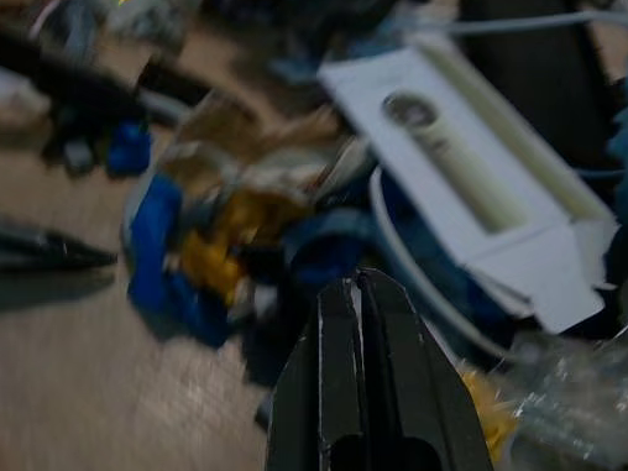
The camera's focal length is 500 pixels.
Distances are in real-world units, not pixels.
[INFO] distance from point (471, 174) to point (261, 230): 8.9 cm
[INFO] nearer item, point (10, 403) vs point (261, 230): point (10, 403)
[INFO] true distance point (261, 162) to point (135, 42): 13.2 cm
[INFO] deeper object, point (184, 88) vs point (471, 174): point (184, 88)
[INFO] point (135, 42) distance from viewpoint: 28.2 cm
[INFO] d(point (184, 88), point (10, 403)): 16.5 cm
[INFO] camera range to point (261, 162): 21.1 cm
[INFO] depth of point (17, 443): 16.0 cm
